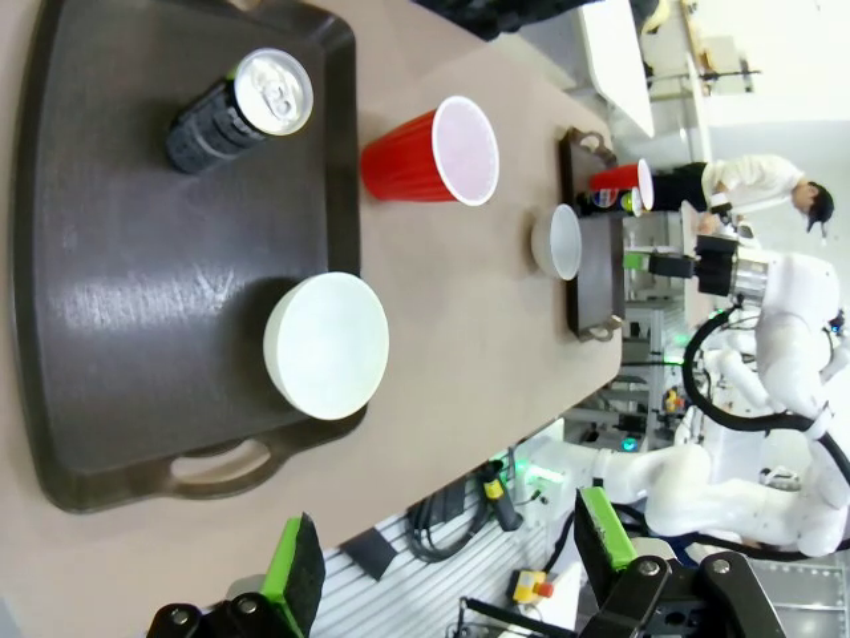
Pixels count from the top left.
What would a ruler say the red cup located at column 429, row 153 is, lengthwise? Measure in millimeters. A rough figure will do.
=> 123 mm.
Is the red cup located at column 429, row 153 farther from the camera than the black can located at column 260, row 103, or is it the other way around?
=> The red cup.
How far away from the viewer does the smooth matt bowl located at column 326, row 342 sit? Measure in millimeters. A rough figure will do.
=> 371 mm.
